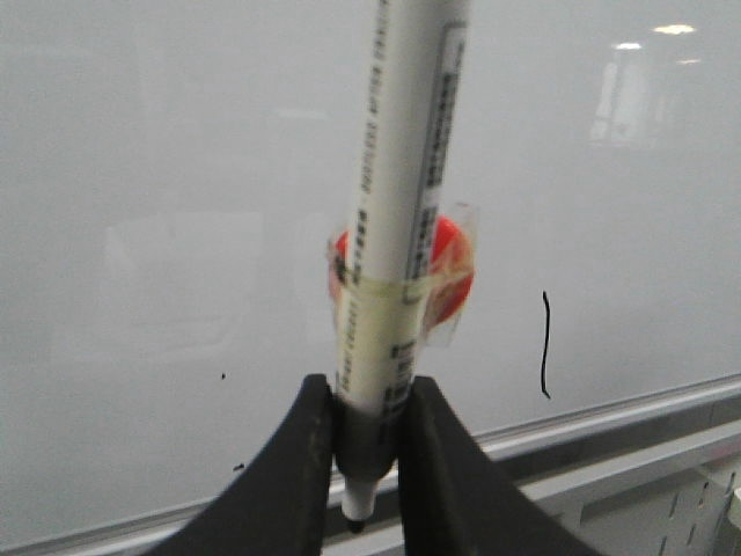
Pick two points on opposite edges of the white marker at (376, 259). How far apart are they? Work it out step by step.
Real span ≈ 1.3 cm
Endpoints: (347, 255), (427, 266)
Span in pixels = √((427 − 347)² + (266 − 255)²) = 81 px
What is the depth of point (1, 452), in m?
0.219
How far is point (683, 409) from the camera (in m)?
0.433
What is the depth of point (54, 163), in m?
0.202
